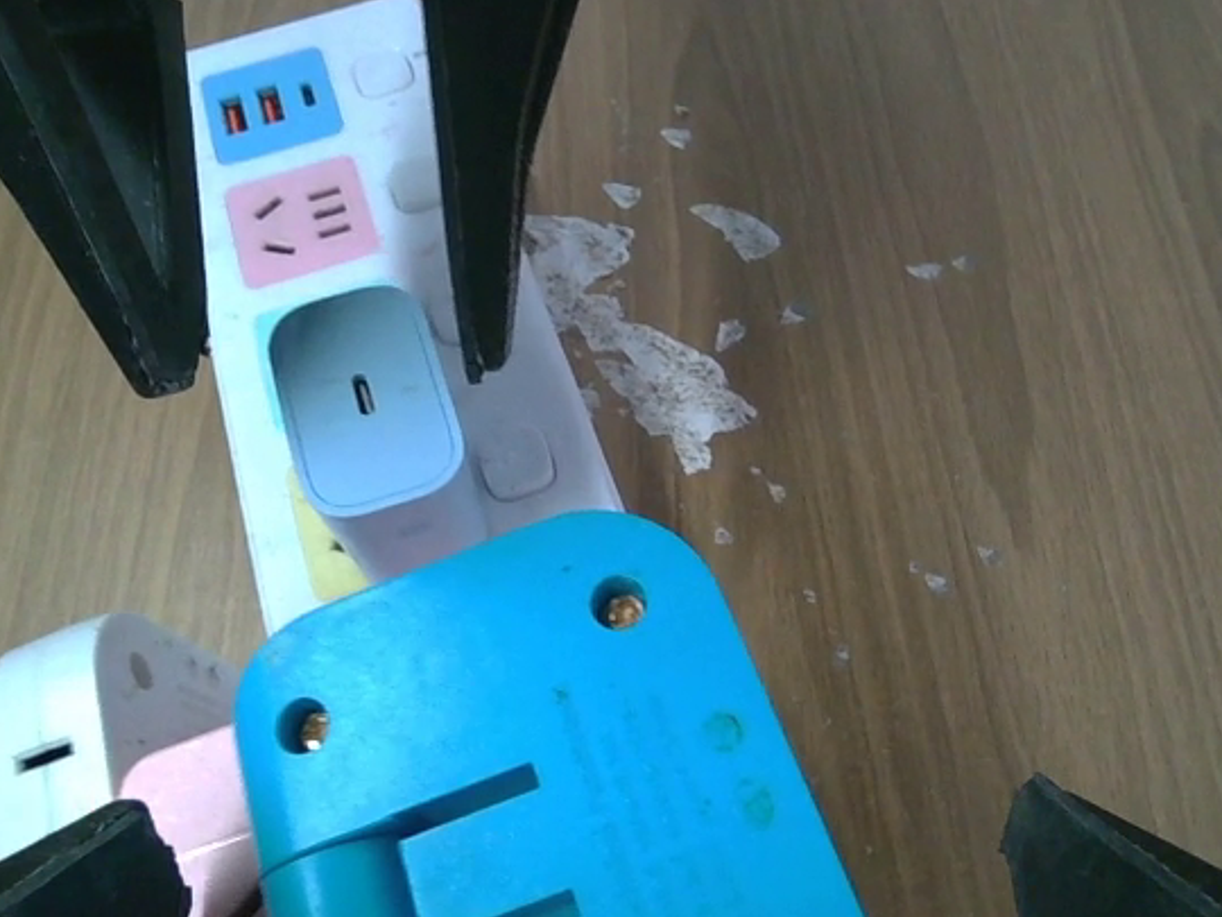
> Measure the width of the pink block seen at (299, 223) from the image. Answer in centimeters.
3.3 centimeters
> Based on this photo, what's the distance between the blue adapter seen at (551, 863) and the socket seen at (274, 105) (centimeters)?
22.3 centimeters
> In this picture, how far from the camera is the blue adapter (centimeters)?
8.5 centimeters
